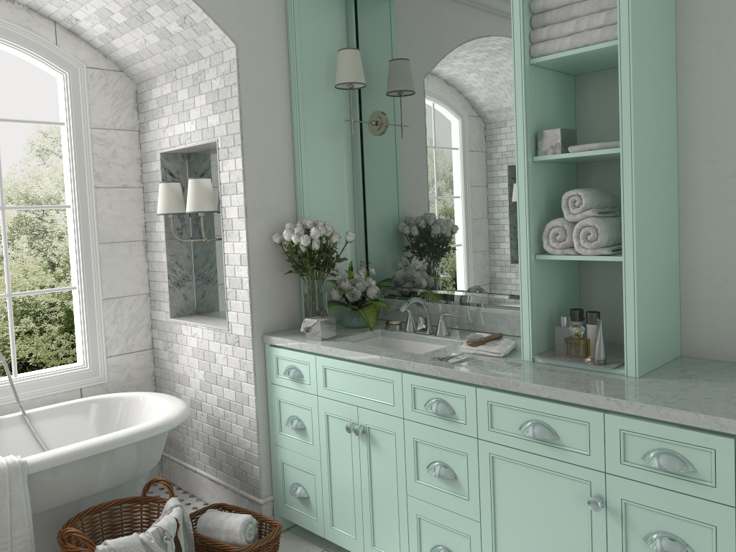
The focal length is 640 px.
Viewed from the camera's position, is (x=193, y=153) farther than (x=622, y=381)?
Yes

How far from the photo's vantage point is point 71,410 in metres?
3.76

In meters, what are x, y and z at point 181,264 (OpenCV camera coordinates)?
(-1.25, 0.10, 4.26)

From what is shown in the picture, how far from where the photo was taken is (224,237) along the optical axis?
3.68 metres

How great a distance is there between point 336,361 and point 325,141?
1389mm

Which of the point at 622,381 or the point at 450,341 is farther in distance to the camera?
the point at 450,341

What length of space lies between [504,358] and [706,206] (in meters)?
1.04

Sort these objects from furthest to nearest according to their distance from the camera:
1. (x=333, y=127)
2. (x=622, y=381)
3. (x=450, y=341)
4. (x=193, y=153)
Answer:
(x=193, y=153) > (x=333, y=127) > (x=450, y=341) > (x=622, y=381)

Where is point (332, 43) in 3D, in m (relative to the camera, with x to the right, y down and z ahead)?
(-0.22, -1.25, 3.88)

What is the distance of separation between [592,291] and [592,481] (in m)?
0.98

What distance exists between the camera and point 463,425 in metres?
2.64

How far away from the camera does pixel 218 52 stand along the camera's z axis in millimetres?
3585

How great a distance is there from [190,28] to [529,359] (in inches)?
98.4

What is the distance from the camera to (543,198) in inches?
109

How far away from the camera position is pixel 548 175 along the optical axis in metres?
2.78

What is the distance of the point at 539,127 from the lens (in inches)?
107

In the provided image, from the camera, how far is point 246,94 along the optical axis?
351cm

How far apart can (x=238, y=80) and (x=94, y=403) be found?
2106 millimetres

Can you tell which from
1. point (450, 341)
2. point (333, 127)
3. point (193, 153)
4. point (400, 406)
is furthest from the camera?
point (193, 153)

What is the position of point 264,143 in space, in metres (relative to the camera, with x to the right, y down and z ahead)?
(-0.59, -0.60, 3.60)

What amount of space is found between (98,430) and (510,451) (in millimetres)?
2561

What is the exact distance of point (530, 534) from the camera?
8.04 ft
